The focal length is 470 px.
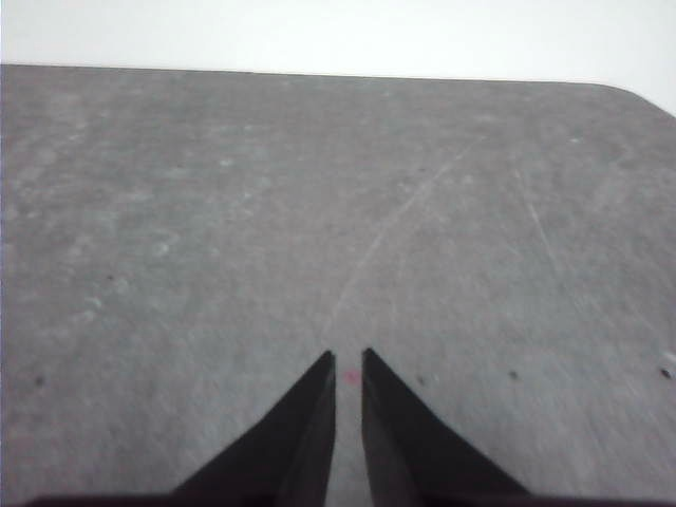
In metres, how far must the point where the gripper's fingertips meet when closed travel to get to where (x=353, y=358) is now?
0.150

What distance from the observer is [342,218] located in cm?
38.6

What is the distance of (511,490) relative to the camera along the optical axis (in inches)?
2.63

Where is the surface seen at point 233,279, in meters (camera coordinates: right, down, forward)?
(-0.075, 0.018, 0.317)

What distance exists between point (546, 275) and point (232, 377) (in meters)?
0.227

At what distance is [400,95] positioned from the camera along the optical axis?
629mm

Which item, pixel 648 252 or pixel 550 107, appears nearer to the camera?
pixel 648 252

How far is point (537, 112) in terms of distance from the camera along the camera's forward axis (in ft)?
1.957

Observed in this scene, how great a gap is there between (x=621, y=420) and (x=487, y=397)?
0.223 ft

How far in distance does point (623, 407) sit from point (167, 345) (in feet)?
0.819

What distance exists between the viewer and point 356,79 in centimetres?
67.1

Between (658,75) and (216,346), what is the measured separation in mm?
715

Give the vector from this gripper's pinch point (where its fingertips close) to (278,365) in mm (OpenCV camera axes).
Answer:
(-38, 33, 139)

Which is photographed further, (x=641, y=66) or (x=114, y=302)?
(x=641, y=66)

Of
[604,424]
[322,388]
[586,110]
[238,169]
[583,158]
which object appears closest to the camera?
[322,388]

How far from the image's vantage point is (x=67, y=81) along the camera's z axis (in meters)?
0.601

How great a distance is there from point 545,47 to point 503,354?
0.528 m

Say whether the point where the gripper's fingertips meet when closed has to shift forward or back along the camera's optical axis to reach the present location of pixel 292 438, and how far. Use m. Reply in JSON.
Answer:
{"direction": "back", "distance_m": 0.043}

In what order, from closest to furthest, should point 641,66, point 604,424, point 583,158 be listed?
point 604,424, point 583,158, point 641,66

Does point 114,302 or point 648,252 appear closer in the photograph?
point 114,302

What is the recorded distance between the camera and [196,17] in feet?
2.024

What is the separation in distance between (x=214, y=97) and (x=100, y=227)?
0.292m

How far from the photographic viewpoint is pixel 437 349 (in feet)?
0.915

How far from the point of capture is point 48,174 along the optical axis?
1.350ft

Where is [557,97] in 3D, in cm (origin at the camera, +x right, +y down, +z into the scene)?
(28.4, -20.9, 64.7)

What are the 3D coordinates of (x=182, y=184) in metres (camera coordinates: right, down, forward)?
(-0.142, -0.059, 0.413)

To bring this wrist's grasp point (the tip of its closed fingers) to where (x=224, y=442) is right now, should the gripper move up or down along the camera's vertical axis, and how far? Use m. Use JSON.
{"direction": "down", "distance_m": 0.060}
